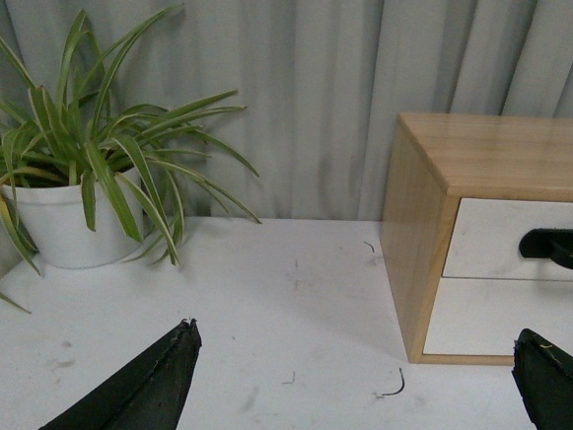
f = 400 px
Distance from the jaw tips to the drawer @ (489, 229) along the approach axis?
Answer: ~21.8 cm.
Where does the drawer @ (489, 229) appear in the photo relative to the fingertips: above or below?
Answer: Above.
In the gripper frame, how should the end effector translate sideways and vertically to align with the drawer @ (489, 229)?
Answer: Right: 14.0 cm; down: 8.8 cm.
